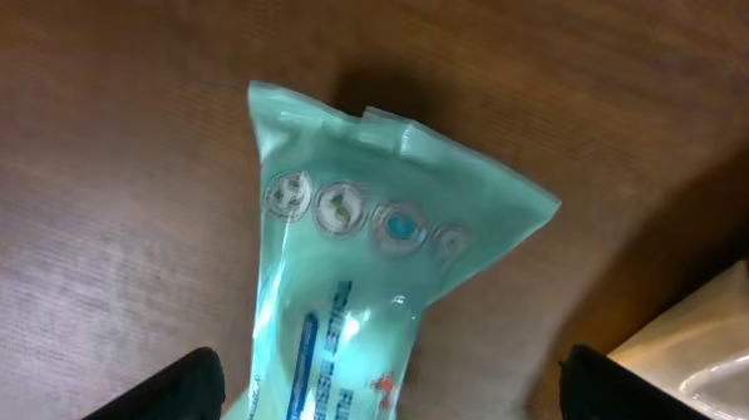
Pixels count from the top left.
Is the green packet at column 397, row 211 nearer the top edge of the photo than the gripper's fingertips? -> yes
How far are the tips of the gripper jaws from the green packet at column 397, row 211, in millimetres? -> 38 mm
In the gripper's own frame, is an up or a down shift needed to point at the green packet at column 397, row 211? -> up
